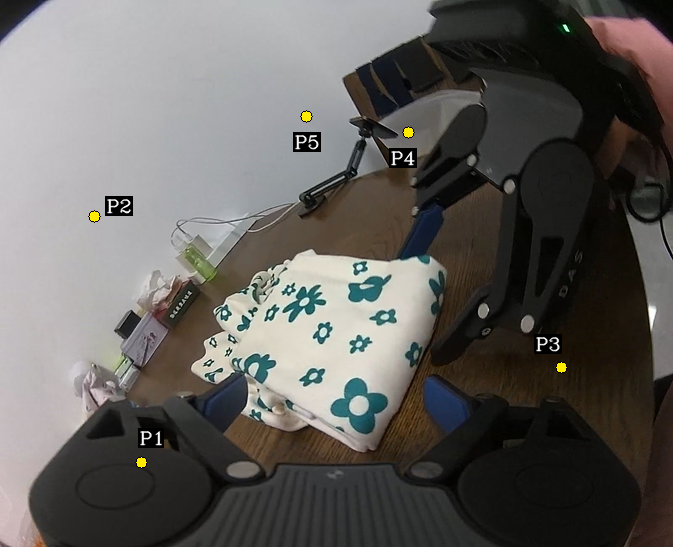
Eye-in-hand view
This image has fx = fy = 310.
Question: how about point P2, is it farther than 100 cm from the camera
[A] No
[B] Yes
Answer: A

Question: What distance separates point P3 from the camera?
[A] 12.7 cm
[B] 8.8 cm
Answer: A

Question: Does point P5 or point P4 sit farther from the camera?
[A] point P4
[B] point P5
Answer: B

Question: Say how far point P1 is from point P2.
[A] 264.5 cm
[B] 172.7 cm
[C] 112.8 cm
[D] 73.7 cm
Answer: D

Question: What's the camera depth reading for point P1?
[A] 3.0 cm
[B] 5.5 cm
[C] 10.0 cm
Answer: B

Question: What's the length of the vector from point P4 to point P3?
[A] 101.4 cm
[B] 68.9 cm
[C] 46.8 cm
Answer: B

